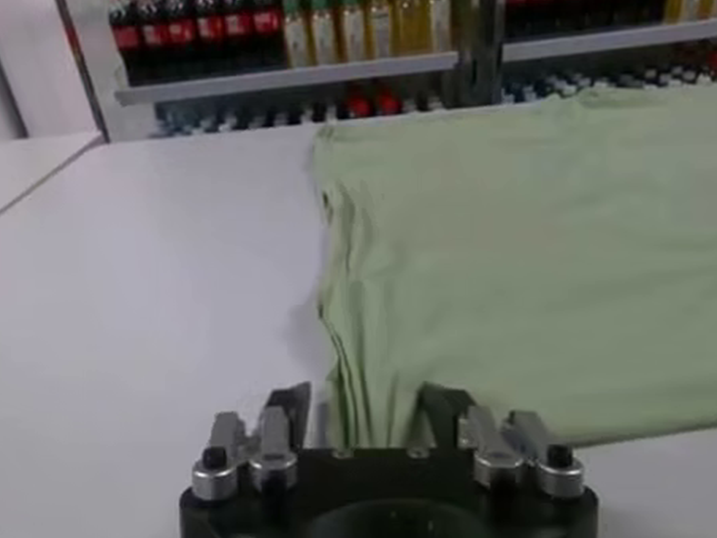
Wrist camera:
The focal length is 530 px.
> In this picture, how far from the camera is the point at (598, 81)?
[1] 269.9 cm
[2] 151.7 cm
2
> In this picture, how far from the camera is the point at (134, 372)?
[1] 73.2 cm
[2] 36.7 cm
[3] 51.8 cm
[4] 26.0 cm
4
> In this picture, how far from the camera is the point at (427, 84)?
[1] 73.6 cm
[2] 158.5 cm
2
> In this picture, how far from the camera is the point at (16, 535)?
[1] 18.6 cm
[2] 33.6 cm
1
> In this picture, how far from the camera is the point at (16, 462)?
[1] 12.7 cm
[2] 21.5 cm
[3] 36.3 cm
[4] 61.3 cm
2
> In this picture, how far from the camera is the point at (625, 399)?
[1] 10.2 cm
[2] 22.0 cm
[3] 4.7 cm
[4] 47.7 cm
2
